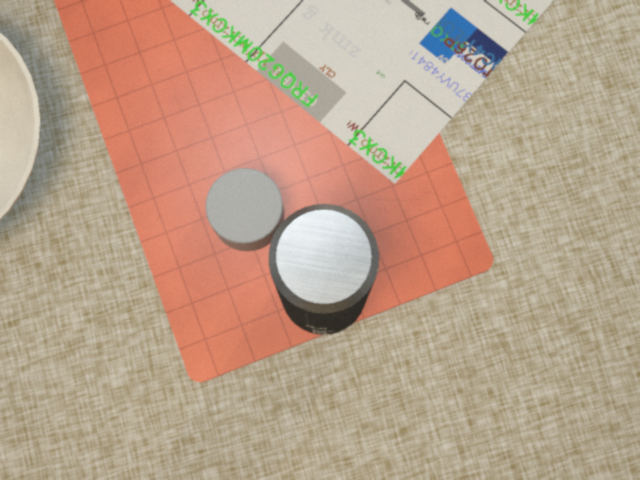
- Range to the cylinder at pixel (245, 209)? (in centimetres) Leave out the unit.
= 52.9
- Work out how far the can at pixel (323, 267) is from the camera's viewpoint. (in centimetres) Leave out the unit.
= 41.6
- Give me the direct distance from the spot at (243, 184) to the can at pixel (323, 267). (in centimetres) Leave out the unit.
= 13.4
